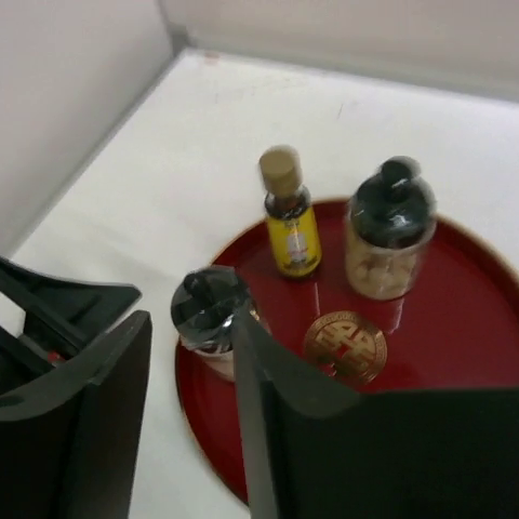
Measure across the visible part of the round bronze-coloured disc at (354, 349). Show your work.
Actual size ≈ 6.9 cm
Edges: (312, 325), (383, 366)
Size in the image = √((383 − 312)² + (366 − 325)²) = 82 px
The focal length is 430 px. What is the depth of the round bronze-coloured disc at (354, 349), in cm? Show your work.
Distance from the camera = focal length × actual size / size in the image = 430 × 6.9 / 82 = 36.2 cm
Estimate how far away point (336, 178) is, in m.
0.469
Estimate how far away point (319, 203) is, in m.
0.433
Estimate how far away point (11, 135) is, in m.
0.580
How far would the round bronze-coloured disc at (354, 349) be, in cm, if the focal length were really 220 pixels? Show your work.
Distance from the camera = focal length × actual size / size in the image = 220 × 6.9 / 82 = 18.5 cm
